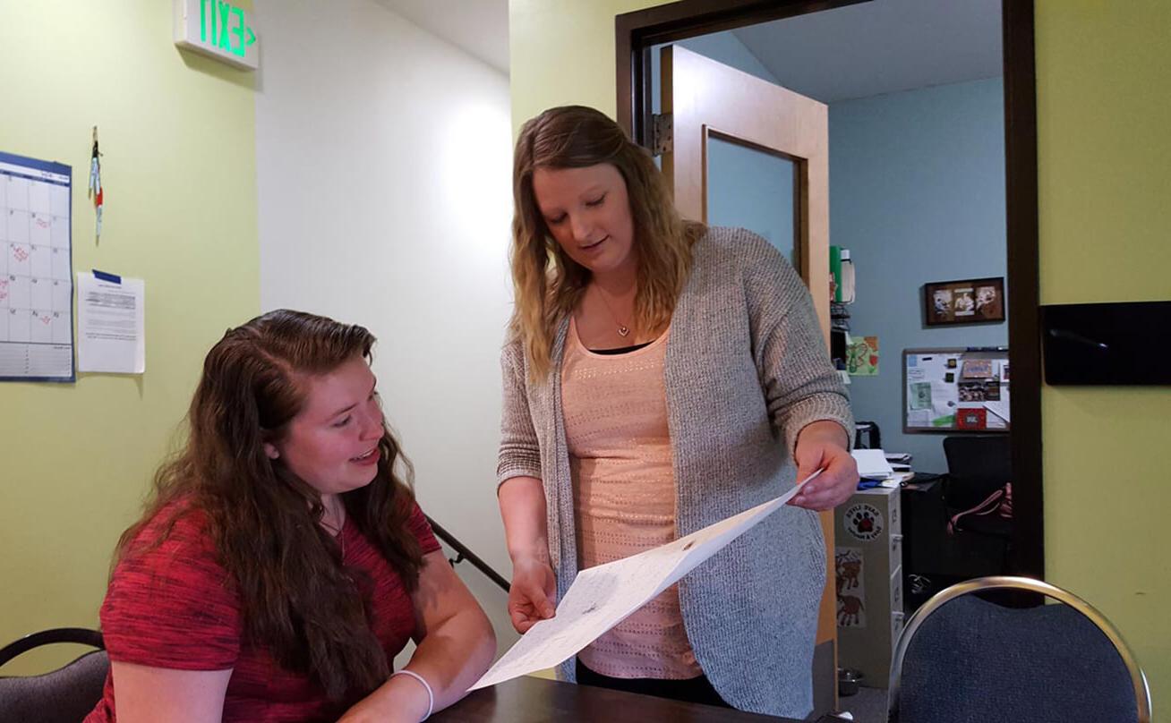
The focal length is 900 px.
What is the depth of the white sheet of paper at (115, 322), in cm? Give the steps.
Opposite edges: (106, 272), (106, 374)
Real size ≈ 27.2 cm
Apparent size = 374 - 272 = 102 px
Depth = focal length * real size / apparent size = 900 * 27.2 / 102 = 240.0 cm
